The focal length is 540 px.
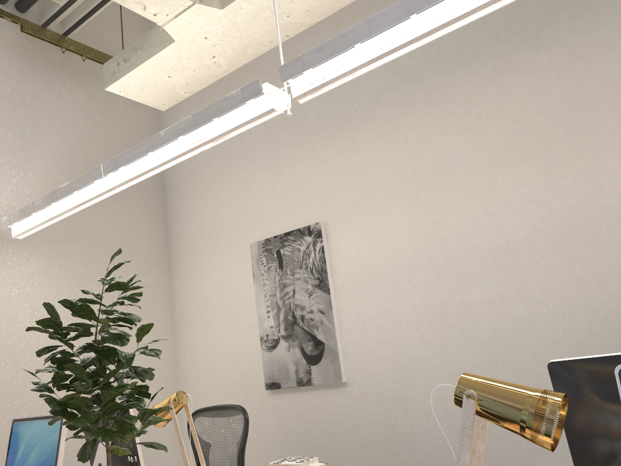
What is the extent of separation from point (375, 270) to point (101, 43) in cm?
345

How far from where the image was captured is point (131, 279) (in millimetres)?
2019

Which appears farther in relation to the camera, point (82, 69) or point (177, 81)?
point (82, 69)

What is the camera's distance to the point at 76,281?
432cm

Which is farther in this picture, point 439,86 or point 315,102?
point 315,102

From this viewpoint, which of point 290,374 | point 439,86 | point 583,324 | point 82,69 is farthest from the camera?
point 82,69

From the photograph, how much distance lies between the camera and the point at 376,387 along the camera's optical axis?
12.1ft

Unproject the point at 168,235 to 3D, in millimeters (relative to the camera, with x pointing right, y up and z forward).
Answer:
(-1369, 54, 5177)

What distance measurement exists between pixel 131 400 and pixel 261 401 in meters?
2.39

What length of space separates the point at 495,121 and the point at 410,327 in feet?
4.69

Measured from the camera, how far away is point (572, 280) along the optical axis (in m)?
3.03

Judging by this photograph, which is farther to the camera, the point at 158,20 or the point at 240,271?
the point at 240,271

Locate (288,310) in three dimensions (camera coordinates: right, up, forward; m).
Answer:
(-0.17, -0.54, 4.15)

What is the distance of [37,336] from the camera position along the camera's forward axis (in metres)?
3.97

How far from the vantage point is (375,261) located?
3.79 metres

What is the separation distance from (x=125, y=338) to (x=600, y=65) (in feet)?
9.53

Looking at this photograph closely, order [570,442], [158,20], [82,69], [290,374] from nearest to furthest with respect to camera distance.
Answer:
[570,442]
[158,20]
[290,374]
[82,69]

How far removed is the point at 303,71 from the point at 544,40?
188 cm

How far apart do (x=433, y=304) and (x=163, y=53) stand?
2245 millimetres

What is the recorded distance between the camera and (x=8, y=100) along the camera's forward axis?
4219mm

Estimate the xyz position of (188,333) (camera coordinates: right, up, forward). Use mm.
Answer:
(-1100, -833, 4863)

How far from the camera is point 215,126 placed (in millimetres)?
2554

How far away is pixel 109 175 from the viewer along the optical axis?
3017 mm
